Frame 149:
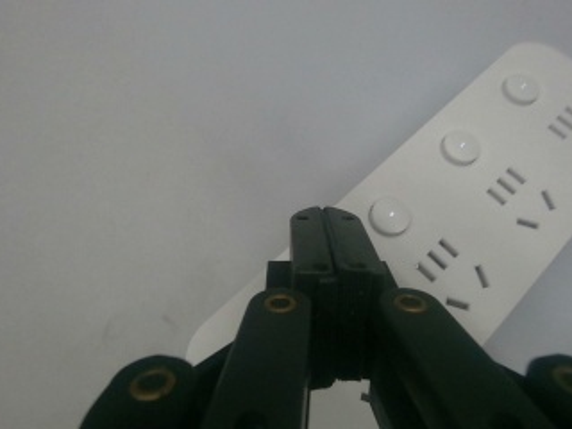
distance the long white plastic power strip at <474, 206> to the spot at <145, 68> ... 17 cm
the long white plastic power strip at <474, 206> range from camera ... 14 cm
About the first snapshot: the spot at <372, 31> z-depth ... 21 cm
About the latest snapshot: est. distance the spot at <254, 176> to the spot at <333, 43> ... 9 cm
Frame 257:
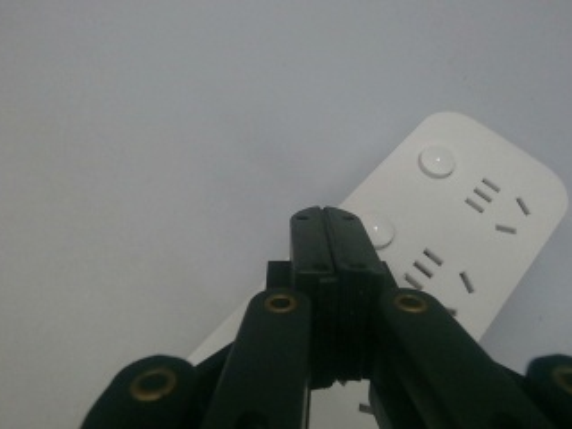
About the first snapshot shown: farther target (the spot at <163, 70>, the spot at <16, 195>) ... The spot at <163, 70>
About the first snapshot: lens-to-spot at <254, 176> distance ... 18 cm
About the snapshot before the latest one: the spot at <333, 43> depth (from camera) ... 21 cm
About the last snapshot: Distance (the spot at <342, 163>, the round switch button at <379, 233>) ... 6 cm
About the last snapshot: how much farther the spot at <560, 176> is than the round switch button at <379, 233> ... 5 cm
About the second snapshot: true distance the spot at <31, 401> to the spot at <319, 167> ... 15 cm
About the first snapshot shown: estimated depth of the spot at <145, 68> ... 20 cm
